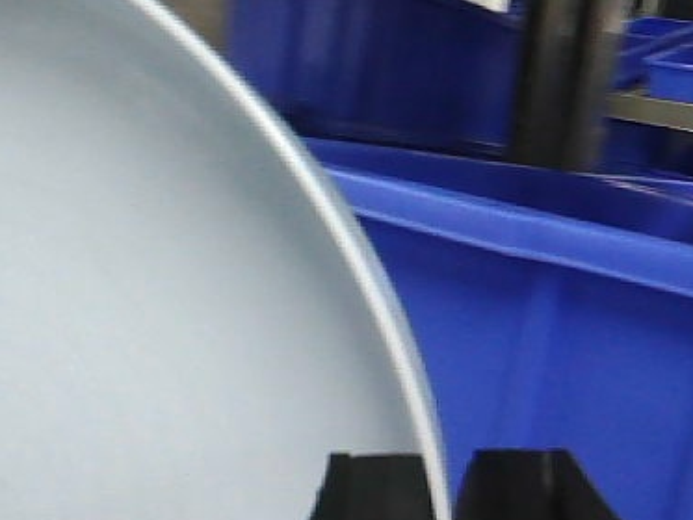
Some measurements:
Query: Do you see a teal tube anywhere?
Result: No
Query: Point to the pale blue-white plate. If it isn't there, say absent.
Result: (x=90, y=368)
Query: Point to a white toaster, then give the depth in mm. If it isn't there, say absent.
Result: absent
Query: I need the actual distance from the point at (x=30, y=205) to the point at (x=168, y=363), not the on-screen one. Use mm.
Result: The point at (x=30, y=205) and the point at (x=168, y=363) sit about 35 mm from each other.
